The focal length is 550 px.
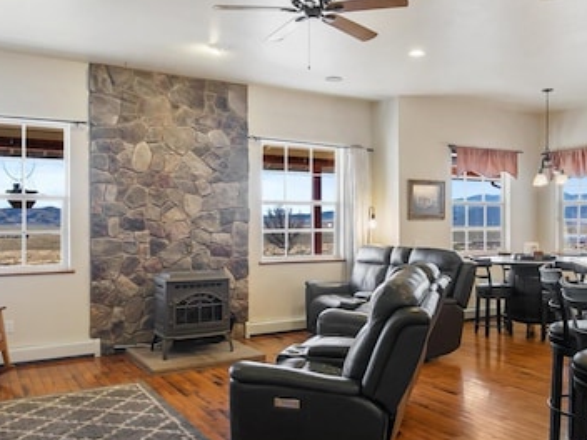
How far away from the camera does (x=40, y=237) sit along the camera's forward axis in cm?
552

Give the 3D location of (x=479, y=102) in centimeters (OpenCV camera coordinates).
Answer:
(248, -156, 725)

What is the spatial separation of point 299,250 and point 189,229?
1.49 meters

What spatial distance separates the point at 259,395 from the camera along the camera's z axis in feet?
8.23

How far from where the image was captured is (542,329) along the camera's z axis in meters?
5.77

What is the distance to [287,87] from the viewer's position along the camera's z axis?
21.4ft

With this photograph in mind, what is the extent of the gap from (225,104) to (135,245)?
1.85 meters

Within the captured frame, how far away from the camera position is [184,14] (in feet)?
13.8

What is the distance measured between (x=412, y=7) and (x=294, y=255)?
3.52 metres

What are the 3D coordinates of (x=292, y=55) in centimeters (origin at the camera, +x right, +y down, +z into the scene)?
(0, -154, 523)

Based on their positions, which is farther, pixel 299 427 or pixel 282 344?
pixel 282 344

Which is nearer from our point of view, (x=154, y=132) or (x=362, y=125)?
(x=154, y=132)

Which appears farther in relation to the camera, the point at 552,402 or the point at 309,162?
the point at 309,162

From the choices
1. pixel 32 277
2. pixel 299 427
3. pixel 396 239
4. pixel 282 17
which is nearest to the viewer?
pixel 299 427

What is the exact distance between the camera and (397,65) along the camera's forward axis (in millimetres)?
5530

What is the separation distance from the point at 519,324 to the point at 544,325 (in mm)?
1343

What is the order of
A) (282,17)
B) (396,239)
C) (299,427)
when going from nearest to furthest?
(299,427)
(282,17)
(396,239)

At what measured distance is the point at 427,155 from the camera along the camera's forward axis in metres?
7.04

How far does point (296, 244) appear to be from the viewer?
270 inches

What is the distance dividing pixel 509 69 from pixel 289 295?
3.51m

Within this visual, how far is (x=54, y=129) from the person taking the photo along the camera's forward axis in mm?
5572

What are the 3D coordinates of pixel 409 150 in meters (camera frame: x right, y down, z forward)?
(1.47, -0.87, 6.91)

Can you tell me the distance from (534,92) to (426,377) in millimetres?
3964
